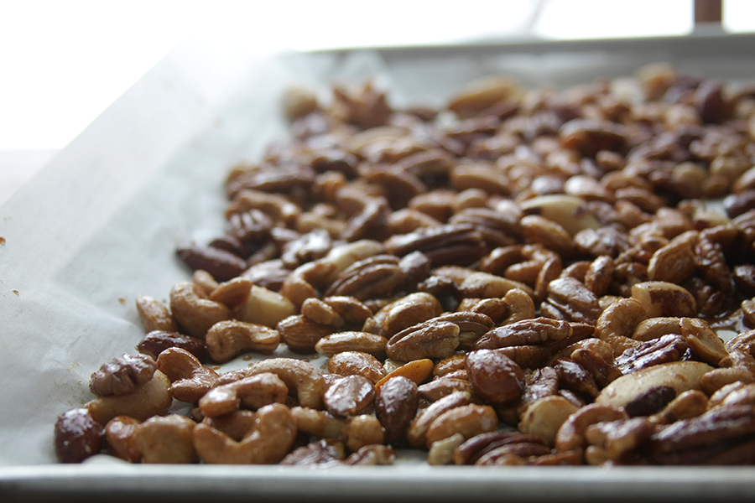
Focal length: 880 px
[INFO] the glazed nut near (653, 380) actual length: 34 mm.
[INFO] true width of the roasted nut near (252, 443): 14 mm.
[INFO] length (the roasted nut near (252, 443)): 27 mm.
